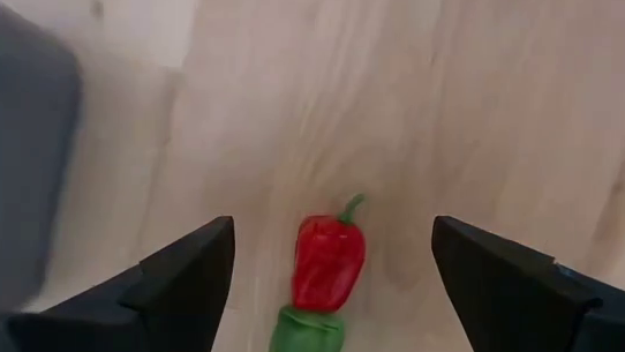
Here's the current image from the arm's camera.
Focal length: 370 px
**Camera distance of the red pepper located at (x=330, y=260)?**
around 0.141 meters

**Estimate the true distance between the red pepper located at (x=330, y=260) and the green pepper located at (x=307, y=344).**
around 0.036 meters

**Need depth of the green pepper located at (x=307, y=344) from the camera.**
around 0.146 meters

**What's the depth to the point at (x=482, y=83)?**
around 0.156 meters

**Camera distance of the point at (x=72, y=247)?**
around 0.150 meters

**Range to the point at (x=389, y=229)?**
around 0.160 meters

